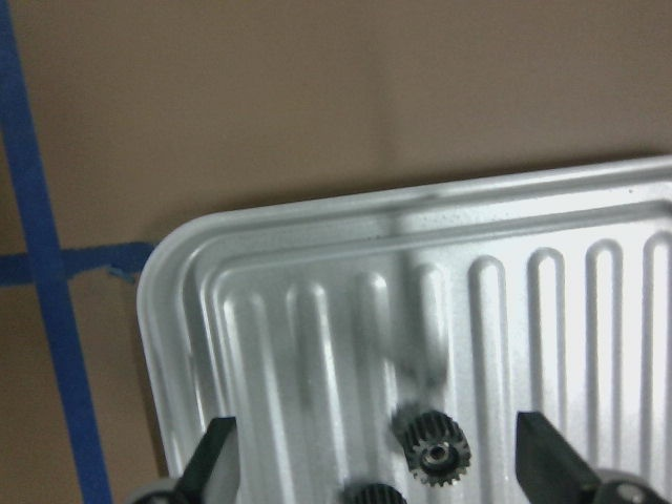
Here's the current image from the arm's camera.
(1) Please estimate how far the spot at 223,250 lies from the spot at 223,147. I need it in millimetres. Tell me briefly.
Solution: The spot at 223,250 and the spot at 223,147 are 32 mm apart.
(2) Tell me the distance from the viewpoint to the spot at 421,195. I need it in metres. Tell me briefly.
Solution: From the viewpoint of this photo, the spot at 421,195 is 0.156 m away.
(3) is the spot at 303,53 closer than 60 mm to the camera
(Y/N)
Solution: N
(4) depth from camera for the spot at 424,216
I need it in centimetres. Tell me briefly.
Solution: The camera sees the spot at 424,216 at a depth of 15.9 cm.
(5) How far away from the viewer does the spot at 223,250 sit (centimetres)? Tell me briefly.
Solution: The spot at 223,250 lies at roughly 15.5 cm from the camera.
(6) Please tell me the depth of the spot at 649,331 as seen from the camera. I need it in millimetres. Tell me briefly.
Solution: From the viewpoint of this photo, the spot at 649,331 is 174 mm away.
